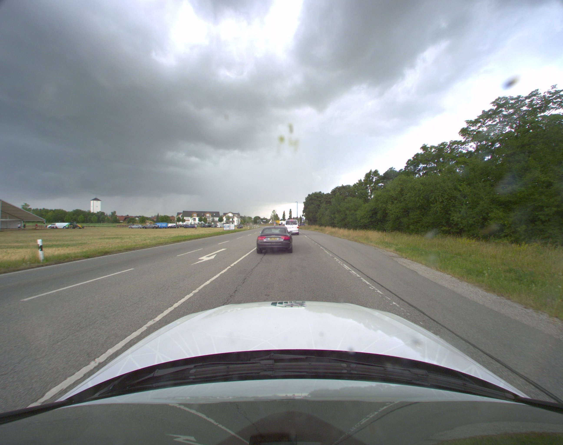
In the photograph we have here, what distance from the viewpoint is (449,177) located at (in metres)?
18.5

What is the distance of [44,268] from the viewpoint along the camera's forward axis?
7956mm

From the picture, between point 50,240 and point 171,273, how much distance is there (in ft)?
129

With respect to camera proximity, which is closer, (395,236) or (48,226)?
(395,236)

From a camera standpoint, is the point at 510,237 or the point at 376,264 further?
the point at 510,237

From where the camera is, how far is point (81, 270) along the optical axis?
24.5 ft

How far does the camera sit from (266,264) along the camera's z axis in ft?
26.0

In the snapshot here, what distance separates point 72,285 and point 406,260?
11.6m

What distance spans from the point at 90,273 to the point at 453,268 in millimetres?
12051

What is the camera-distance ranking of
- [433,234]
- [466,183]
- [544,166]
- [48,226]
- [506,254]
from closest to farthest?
[506,254] → [544,166] → [466,183] → [433,234] → [48,226]

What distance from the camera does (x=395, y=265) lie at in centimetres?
746

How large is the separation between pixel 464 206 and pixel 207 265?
649 inches

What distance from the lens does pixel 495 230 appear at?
13104 millimetres

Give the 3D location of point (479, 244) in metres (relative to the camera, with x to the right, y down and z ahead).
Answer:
(10.39, 1.20, 11.26)

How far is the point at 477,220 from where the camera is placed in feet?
43.3

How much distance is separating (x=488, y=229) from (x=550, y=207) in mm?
3441

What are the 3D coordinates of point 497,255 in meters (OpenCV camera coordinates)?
(8.62, 1.37, 8.58)

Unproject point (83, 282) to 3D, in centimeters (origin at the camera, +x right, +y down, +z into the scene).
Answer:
(-550, 165, 572)

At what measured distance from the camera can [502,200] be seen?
42.1 ft

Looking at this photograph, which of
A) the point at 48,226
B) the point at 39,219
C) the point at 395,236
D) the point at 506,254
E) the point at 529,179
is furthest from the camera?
the point at 48,226

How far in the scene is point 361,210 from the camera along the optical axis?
31836mm

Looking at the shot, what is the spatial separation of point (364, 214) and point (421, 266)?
2202cm

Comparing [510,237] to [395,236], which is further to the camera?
[395,236]
